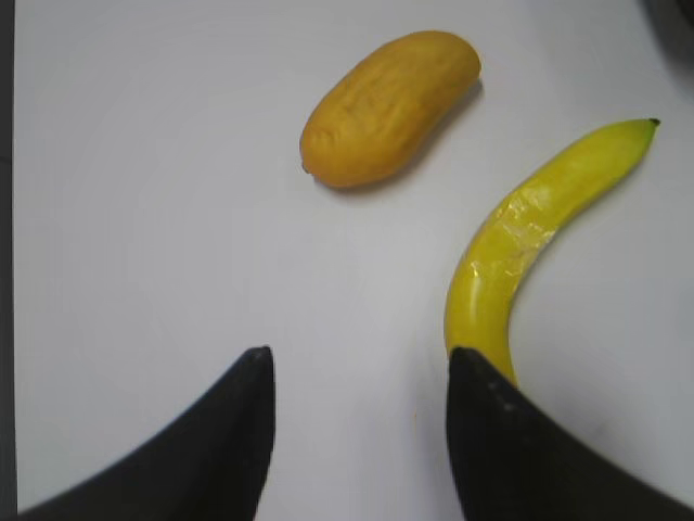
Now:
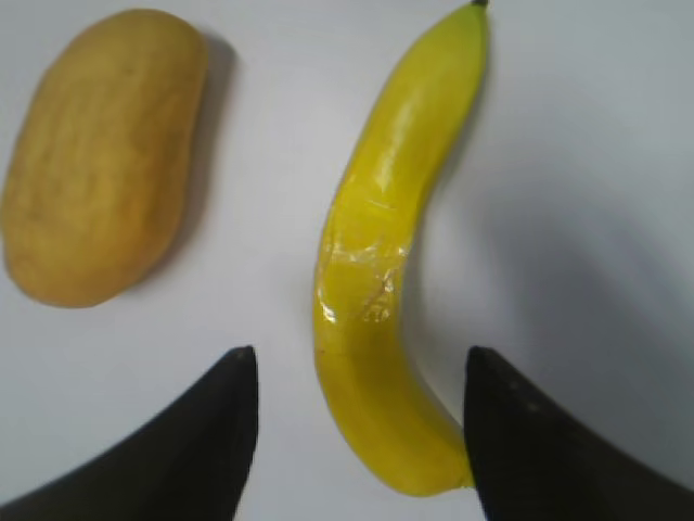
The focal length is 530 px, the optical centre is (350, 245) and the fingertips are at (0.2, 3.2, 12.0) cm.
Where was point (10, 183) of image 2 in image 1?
[341, 88]
